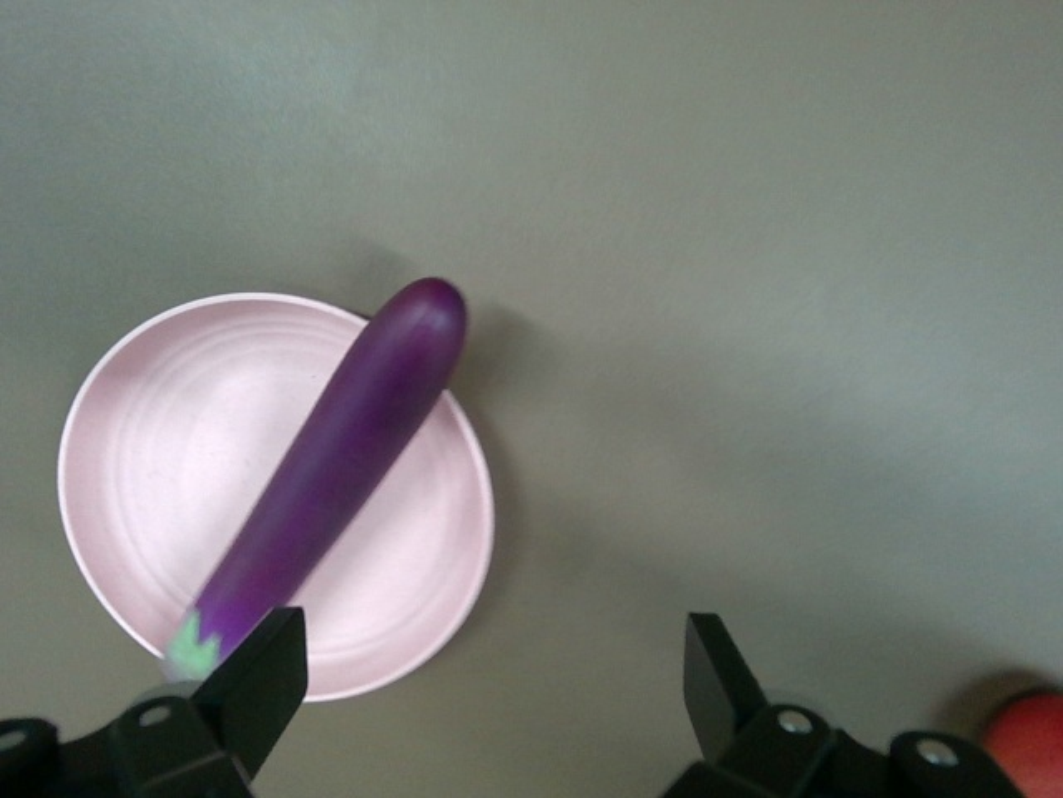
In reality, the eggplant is 1.5 inches wide.
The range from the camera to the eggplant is 10.0 inches.
